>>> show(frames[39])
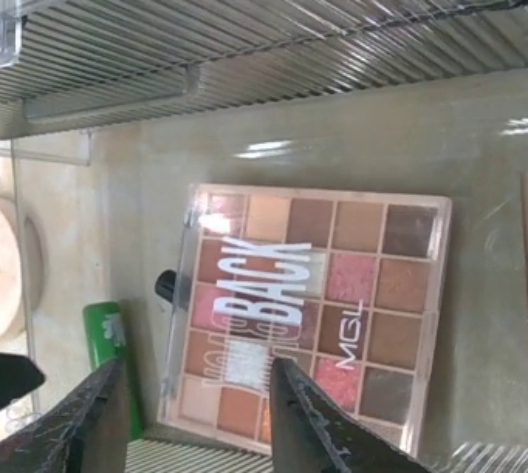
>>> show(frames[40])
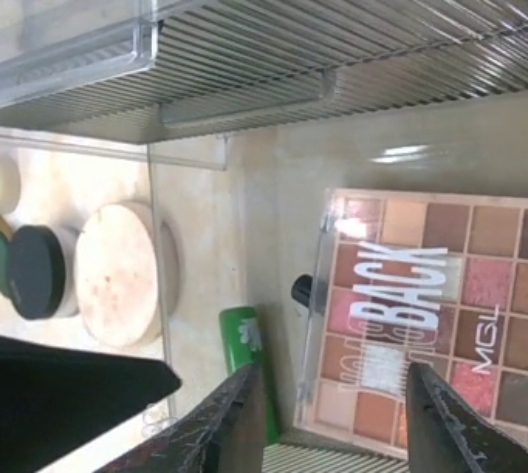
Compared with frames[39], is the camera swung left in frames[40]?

Yes

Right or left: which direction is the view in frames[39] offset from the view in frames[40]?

Right

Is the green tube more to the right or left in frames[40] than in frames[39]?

Right

